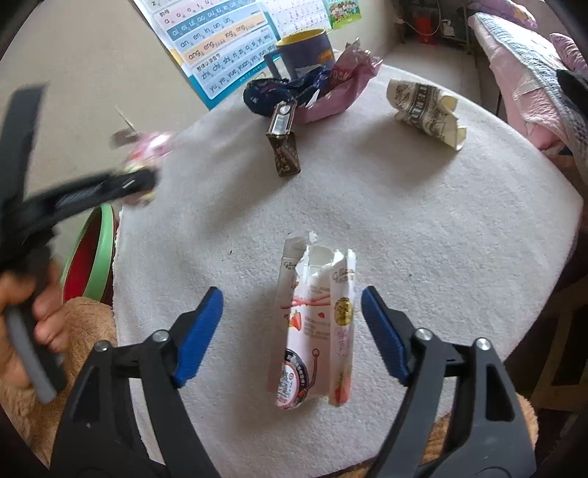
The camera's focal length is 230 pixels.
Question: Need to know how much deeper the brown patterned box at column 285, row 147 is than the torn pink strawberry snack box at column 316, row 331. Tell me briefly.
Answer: Just about 3.0 inches.

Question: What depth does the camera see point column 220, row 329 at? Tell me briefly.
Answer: 6.4 inches, roughly.

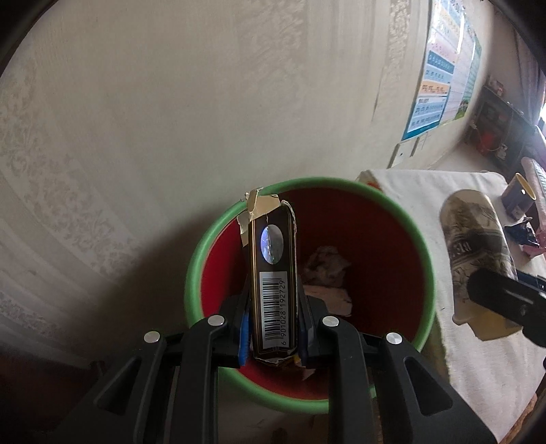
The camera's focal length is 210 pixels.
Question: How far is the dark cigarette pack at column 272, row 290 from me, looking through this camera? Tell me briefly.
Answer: Approximately 3.5 inches.

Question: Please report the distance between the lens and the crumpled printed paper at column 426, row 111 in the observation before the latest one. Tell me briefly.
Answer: Estimated at 6.4 inches.

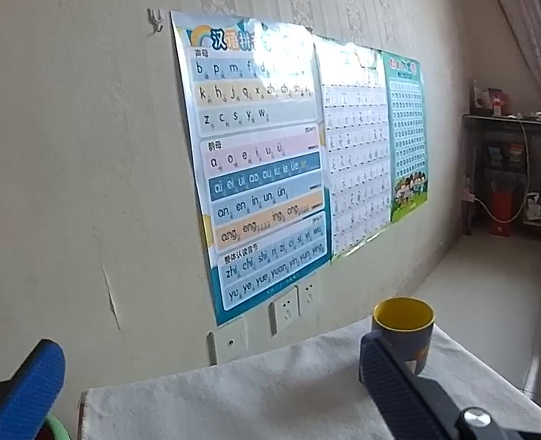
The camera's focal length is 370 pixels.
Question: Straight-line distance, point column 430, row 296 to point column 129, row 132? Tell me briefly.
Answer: Looks like 54.2 inches.

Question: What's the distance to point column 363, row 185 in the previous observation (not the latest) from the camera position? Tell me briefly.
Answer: About 8.7 inches.

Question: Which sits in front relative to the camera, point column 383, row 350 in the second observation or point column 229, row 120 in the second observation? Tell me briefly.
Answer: Point column 383, row 350 in the second observation.

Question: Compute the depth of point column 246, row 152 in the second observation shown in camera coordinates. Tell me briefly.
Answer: About 9.3 inches from the camera.

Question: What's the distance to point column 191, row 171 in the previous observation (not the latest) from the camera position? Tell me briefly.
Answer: Approximately 8.3 inches.

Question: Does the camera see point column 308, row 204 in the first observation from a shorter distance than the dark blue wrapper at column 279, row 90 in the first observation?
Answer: Yes.

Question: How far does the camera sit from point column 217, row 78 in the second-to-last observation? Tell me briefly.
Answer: Roughly 5.9 inches from the viewpoint.

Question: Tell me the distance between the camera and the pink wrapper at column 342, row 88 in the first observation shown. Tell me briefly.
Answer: 8.5 inches, roughly.

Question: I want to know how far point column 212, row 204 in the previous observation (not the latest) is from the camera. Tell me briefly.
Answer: Around 10.3 inches.

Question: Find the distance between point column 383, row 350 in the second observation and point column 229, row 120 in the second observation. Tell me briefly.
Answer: Approximately 8.8 inches.

